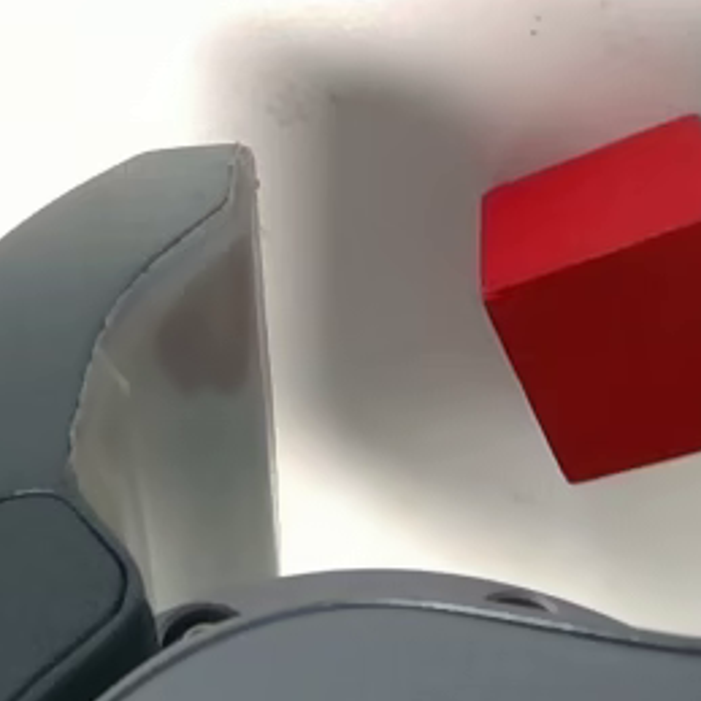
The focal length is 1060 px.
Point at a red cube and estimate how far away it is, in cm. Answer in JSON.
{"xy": [631, 299], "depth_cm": 15.9}
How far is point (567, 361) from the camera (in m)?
0.17
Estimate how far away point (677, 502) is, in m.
0.22
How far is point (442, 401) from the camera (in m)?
0.22
